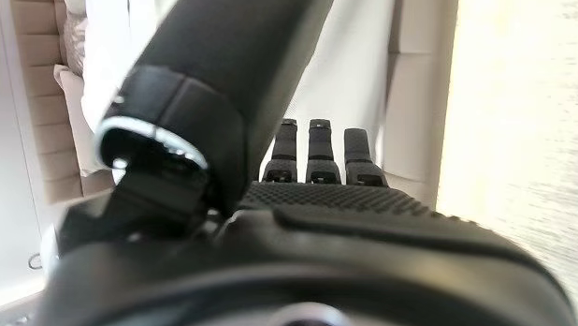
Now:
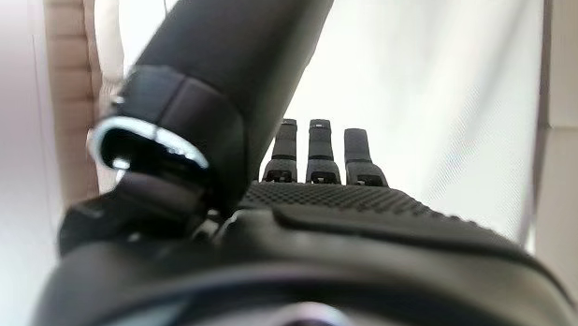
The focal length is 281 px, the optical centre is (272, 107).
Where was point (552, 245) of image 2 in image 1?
[400, 138]
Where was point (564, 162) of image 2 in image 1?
[410, 77]
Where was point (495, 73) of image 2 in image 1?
[358, 5]
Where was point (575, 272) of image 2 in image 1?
[416, 158]
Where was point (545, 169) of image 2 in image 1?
[397, 82]
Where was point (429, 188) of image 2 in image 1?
[309, 89]
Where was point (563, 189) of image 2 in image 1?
[408, 97]
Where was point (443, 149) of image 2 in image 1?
[320, 61]
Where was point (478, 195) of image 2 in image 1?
[342, 95]
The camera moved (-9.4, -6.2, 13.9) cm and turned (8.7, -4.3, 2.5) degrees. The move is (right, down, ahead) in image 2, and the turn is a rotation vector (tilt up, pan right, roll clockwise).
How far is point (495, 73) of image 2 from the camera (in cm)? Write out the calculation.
Match in image 1: (358, 5)
Lens distortion: small
With the camera's turn undone = (358, 5) rotated by (-8.7, 4.3, -2.5) degrees = (374, 45)
Shift in x = 374 - 495 = -121 px
Pixels from centre = 374 - 272 = 102 px
Depth = (focal length * move right - pixels from centre * move ahead) / shift = (281 * (-9.4) - 102 * 13.9) / (-121) = (-2641.4 - 1417.8) / (-121) = -4059.2 / (-121) = 33.5 cm
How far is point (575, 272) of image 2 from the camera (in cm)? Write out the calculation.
Match in image 1: (416, 158)
Lens distortion: too large to triangulate
Depth: about 39.2 cm
